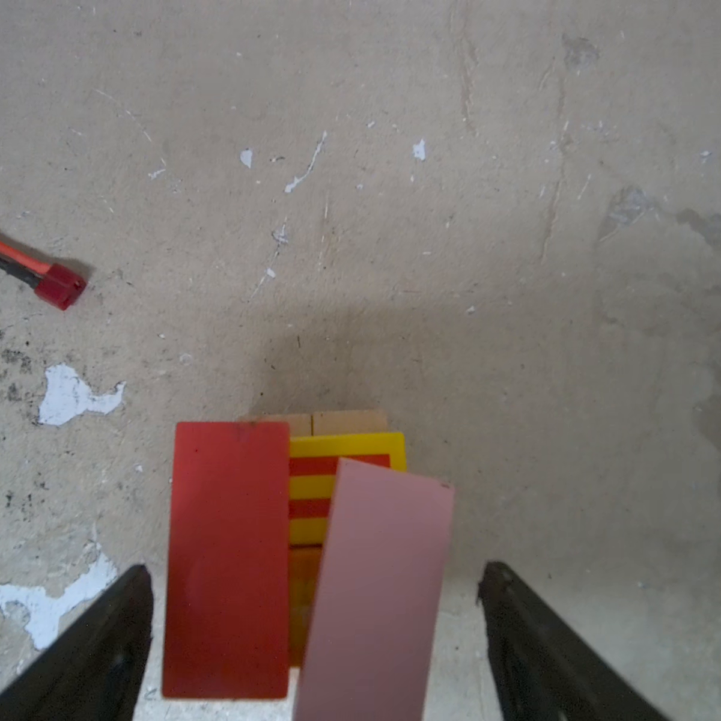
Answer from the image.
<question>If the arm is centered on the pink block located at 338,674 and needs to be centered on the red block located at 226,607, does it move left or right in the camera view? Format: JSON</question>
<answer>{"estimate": "left"}</answer>
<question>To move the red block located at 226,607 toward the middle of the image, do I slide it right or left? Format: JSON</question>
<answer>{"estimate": "right"}</answer>
